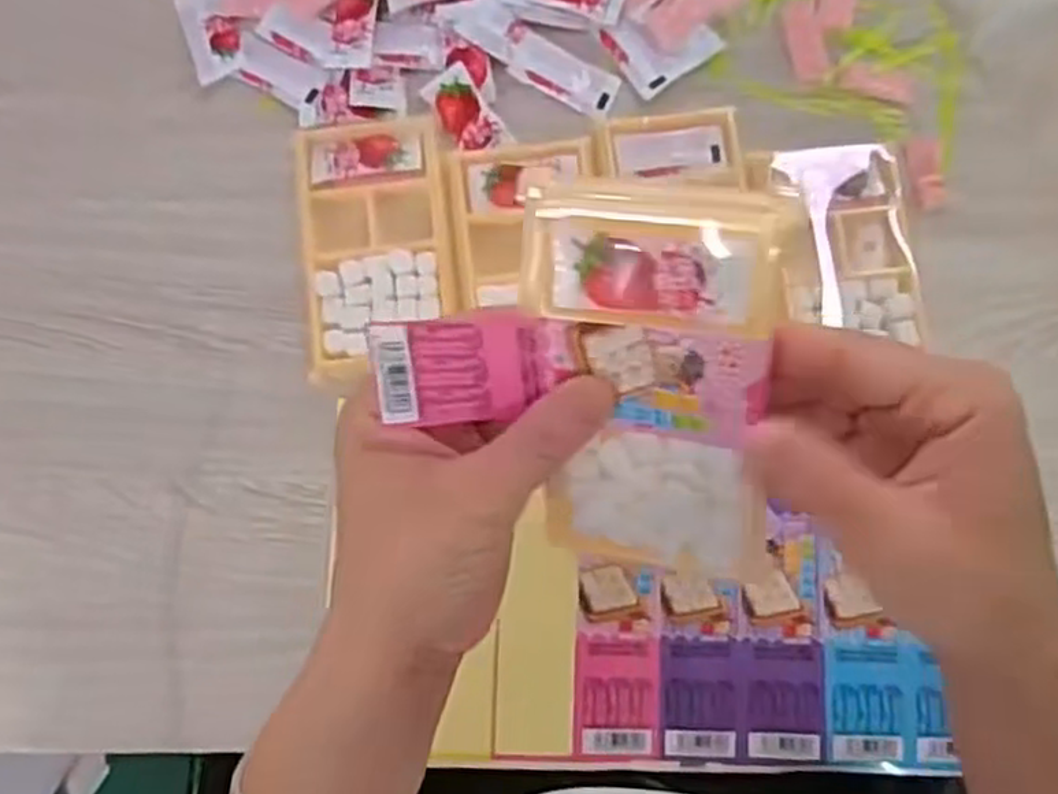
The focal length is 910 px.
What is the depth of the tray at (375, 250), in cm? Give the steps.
Endpoints: (322, 127), (345, 386)
Real span ≈ 13.4 cm
Span in the image = √((345 − 322)² + (386 − 127)²) = 260 px
Depth = focal length × real span / span in the image = 910 × 13.4 / 260 = 46.9 cm
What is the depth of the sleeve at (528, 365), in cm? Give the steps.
Endpoints: (369, 362), (766, 383)
Real span ≈ 12.1 cm
Span in the image = √((766 − 369)² + (383 − 362)²) = 398 px
Depth = focal length × real span / span in the image = 910 × 12.1 / 398 = 27.7 cm
